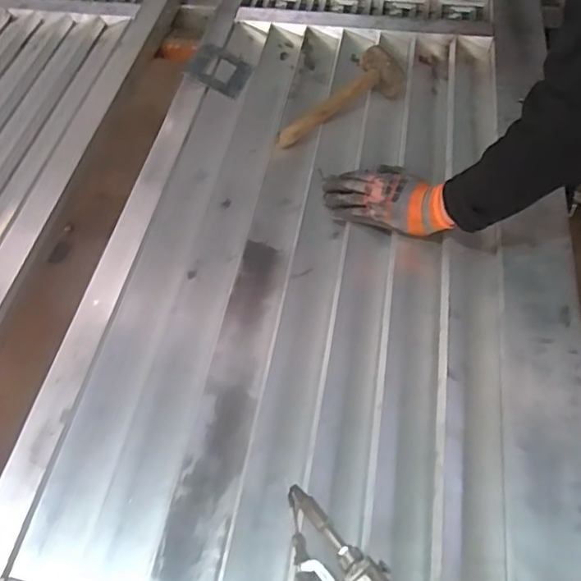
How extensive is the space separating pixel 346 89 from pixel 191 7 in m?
0.63

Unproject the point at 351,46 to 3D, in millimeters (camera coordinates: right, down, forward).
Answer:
(128, -512, 1151)

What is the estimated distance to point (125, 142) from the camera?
40.59 inches

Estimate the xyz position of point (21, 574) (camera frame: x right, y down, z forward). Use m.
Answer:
(-0.290, 0.306, 0.592)

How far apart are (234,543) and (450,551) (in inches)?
9.26

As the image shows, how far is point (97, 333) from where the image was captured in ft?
2.47

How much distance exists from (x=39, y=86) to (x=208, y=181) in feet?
1.67

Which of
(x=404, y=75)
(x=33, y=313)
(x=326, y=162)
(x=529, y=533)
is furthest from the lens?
(x=404, y=75)

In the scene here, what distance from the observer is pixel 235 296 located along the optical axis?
78.4cm

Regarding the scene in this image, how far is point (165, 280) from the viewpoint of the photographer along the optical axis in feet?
2.66

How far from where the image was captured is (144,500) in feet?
2.09

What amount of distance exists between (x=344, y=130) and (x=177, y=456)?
2.077 feet

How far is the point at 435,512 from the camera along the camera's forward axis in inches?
24.59

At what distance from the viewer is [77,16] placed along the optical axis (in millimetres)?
1267

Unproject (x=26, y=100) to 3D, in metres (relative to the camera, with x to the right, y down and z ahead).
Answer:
(-0.542, -0.390, 1.126)

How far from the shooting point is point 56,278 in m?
0.85

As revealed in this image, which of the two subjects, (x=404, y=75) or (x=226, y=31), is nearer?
(x=404, y=75)

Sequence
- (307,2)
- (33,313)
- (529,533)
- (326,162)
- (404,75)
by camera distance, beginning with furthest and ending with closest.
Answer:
(307,2) > (404,75) > (326,162) > (33,313) > (529,533)

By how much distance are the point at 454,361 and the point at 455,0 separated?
0.97 metres

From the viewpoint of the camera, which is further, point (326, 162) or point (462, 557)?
point (326, 162)

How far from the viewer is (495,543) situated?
618 mm

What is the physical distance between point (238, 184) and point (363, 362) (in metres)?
0.39

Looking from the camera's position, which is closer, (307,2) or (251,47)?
(251,47)
